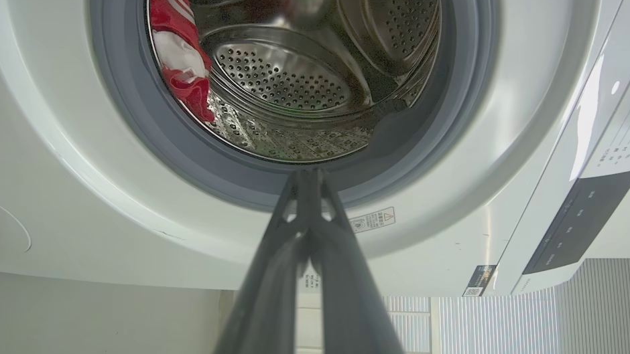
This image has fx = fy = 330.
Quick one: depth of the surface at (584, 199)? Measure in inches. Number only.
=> 13.7
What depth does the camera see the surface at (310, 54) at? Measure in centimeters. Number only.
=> 65.6
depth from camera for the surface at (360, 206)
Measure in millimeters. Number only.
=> 382
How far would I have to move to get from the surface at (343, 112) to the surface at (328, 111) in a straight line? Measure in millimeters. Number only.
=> 35
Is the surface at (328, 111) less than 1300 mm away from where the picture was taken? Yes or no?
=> yes
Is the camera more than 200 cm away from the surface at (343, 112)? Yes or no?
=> no
